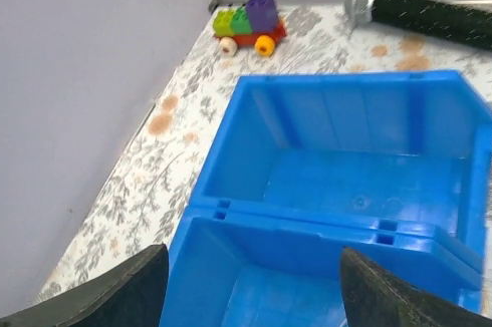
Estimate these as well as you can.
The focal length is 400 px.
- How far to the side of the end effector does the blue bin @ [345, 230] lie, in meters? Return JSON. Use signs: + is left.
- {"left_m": -0.07}
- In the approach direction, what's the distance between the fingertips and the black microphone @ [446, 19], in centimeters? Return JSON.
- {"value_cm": 38}
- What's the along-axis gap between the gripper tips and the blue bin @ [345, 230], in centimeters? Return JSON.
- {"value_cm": 9}
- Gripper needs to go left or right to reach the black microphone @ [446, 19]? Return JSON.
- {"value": "right"}
